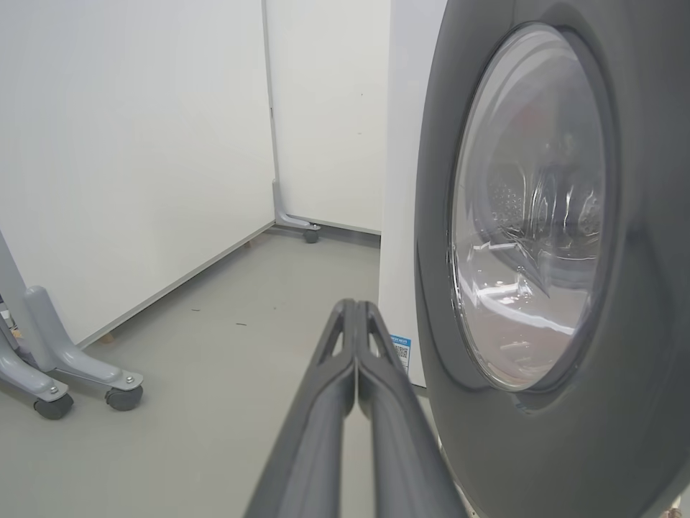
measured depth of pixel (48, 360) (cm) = 68
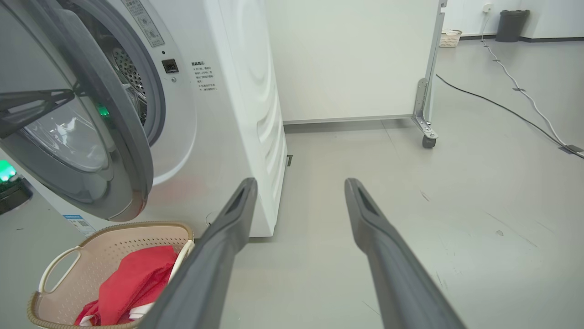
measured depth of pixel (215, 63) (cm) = 33
